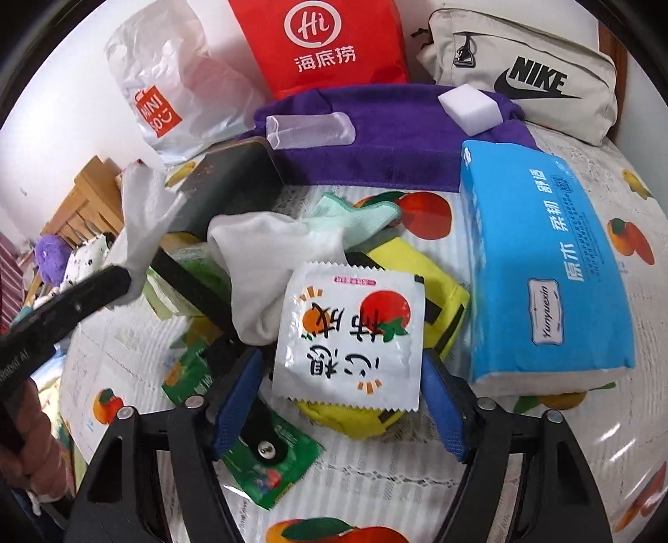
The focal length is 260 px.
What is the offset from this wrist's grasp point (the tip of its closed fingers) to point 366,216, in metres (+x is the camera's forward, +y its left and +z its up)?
(0.044, -0.018, 0.083)

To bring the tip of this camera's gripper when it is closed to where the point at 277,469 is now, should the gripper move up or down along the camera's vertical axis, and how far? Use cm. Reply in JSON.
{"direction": "down", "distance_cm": 6.7}

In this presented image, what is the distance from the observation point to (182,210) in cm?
16.6

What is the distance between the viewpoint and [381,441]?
0.115 meters

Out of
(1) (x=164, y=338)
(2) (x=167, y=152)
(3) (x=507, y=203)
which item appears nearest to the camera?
(3) (x=507, y=203)

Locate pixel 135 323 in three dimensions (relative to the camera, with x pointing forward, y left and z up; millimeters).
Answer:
(205, 215, -42)

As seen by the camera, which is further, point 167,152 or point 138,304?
point 167,152

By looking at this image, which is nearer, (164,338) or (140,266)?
(140,266)

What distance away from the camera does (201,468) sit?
45 millimetres

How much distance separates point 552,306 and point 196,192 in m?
0.236

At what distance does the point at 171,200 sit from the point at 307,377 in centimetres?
12.1

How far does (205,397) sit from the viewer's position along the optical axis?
0.241 ft

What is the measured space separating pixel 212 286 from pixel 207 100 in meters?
0.345

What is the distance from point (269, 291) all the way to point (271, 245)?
26mm

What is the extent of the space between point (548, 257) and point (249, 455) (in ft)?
0.609

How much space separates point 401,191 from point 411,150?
0.038 metres

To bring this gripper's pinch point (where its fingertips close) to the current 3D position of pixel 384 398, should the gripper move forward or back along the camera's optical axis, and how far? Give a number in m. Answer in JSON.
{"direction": "back", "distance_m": 0.029}

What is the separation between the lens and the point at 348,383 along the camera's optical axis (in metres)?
0.103

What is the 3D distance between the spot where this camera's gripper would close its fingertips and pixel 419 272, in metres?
0.061

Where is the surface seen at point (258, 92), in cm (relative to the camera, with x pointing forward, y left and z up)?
(34.8, 14.4, 34.0)

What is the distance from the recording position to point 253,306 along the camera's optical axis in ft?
0.400

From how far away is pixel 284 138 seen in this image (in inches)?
10.51

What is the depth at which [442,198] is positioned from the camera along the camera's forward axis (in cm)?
19.4

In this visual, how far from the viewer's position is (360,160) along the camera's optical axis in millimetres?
201

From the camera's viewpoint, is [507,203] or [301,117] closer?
[507,203]

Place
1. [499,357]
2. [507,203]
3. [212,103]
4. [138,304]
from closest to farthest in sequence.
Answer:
[499,357]
[507,203]
[138,304]
[212,103]

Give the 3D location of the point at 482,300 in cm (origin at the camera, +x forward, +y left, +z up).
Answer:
(9.7, -6.1, -0.7)
